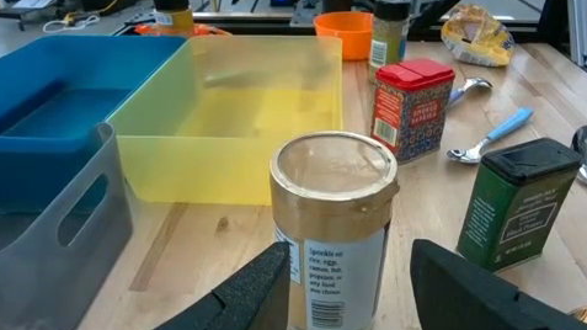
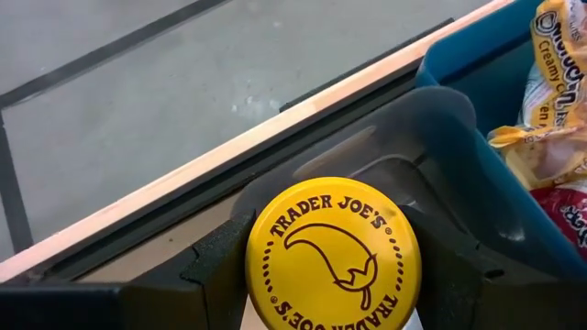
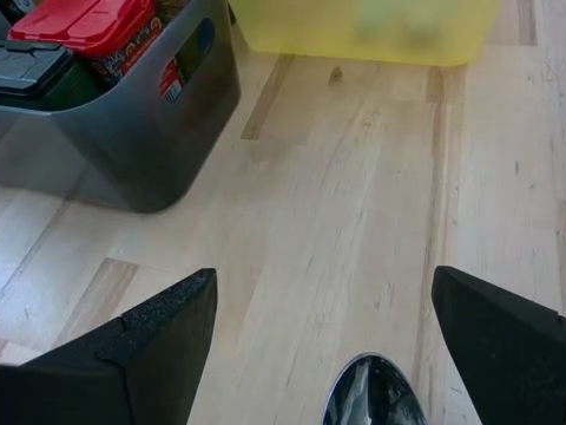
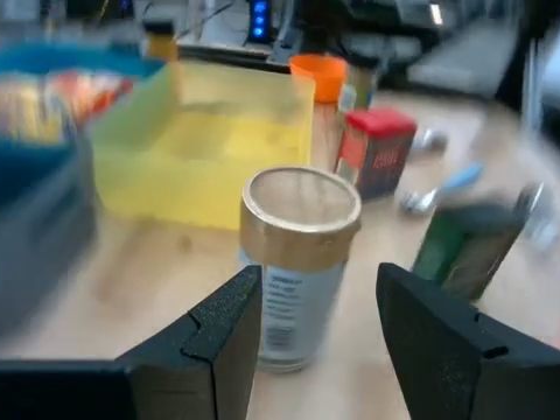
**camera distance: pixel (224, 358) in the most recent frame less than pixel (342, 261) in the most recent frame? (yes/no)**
Yes

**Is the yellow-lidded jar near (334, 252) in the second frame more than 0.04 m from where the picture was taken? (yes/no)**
Yes

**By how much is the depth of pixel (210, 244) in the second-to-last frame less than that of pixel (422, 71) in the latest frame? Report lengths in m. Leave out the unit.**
0.557

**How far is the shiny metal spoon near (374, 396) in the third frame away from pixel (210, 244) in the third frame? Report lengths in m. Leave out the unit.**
0.110

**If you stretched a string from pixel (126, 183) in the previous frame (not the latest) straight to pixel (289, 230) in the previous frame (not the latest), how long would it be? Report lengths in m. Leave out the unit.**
0.087

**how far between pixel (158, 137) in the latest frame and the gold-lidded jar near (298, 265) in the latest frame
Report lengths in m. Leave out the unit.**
0.339

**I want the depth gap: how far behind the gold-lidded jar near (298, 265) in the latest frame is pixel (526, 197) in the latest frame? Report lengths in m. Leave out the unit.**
0.196

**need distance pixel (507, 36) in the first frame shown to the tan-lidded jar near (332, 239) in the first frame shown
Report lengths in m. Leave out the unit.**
0.555

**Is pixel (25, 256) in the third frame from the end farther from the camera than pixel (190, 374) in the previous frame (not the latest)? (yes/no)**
Yes

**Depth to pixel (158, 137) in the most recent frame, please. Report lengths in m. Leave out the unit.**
0.454

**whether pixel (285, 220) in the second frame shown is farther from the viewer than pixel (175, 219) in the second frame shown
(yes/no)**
No

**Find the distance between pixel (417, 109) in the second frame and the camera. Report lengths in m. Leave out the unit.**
0.170

